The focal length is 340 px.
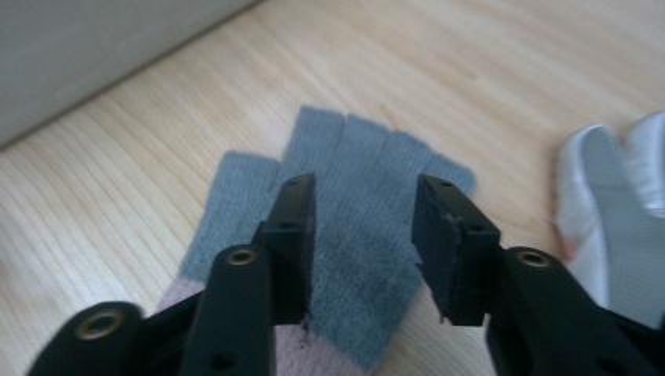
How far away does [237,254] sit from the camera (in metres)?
0.07

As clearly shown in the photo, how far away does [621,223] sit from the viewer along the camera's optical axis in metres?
0.13

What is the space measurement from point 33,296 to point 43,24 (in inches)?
4.59

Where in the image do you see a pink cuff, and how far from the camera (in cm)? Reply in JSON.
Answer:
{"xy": [305, 354], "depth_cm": 11.7}

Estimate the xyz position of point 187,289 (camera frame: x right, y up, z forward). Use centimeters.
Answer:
(-5.8, -4.1, 13.7)

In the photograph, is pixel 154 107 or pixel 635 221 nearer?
pixel 635 221

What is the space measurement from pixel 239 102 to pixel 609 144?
184 mm

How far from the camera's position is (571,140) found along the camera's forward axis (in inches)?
6.38

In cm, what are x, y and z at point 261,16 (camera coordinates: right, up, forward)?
(-4.6, 11.2, 22.3)

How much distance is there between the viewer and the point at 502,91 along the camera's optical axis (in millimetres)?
198

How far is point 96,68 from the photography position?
177mm

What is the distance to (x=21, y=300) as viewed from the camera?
0.14 metres

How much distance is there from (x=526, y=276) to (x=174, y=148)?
16.7 cm

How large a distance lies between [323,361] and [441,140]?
0.12m

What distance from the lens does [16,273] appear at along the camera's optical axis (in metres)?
0.14

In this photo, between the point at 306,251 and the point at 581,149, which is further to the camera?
the point at 581,149

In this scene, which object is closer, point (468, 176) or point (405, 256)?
point (405, 256)

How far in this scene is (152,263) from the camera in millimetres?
148
